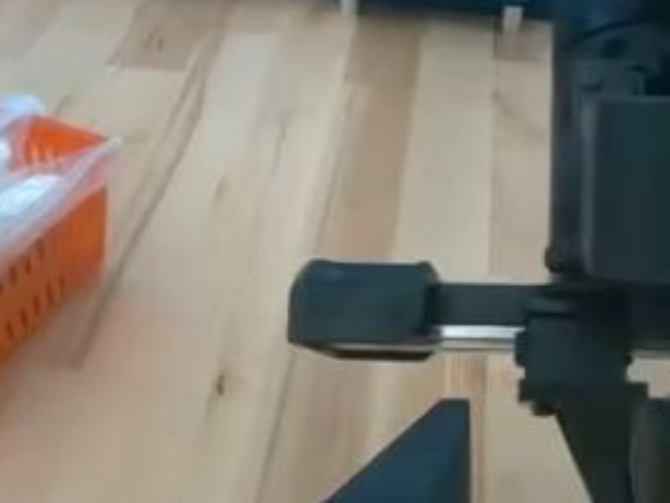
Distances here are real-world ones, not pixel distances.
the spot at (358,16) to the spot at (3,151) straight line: 28 cm
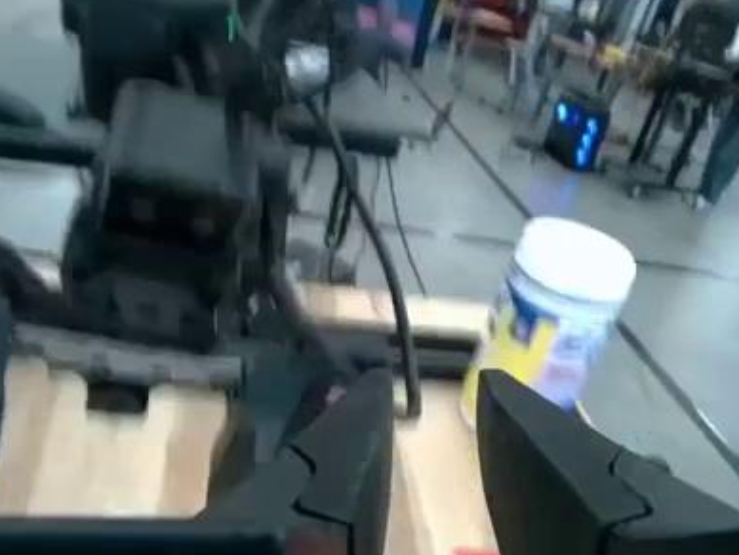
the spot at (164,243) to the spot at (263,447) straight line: 8 cm
